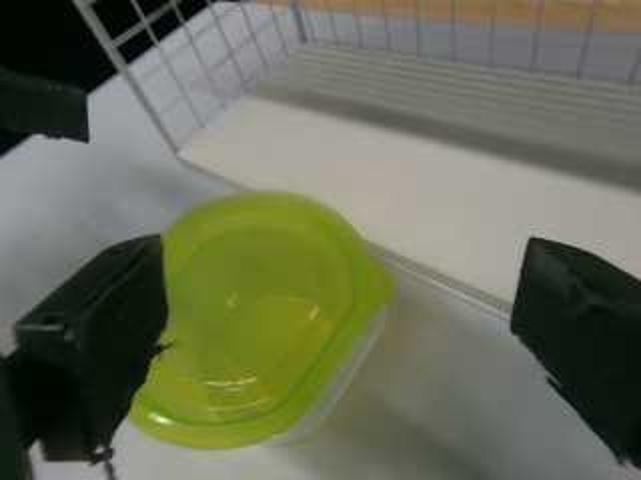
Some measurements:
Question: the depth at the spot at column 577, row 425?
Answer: Approx. 16 centimetres.

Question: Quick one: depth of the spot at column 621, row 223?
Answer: Approx. 19 centimetres.

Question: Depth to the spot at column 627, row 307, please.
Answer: Approx. 6 centimetres.

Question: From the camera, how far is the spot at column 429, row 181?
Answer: Approx. 24 centimetres.

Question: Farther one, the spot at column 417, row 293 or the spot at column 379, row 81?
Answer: The spot at column 379, row 81.

